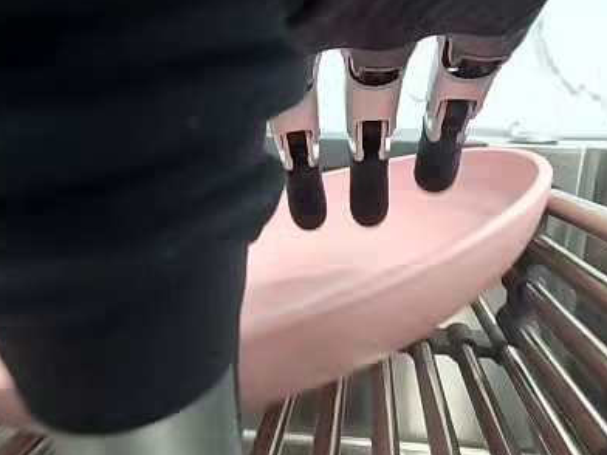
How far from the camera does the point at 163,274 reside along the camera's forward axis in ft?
0.172

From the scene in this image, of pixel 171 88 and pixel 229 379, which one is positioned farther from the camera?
pixel 229 379

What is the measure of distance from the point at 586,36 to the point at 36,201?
18.41 inches

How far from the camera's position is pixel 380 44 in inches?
3.06

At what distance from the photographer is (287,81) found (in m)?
0.058

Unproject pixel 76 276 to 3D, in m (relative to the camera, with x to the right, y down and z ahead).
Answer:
(-0.023, 0.005, 0.048)

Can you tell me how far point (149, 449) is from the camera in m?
0.061

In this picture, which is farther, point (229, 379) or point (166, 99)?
point (229, 379)

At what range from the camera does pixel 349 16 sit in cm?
6.8

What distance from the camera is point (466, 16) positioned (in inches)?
2.82

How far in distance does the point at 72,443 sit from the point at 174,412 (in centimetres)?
1.4

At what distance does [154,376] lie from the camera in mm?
58

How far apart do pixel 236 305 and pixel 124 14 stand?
0.038 m

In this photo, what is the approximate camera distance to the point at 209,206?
5.4 cm

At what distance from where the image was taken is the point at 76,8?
39mm

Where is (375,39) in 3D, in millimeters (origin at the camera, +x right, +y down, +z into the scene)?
(12, -31, 76)

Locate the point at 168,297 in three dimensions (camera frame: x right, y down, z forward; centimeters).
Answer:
(-1.6, 0.8, 5.4)

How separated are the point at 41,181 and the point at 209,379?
33 mm
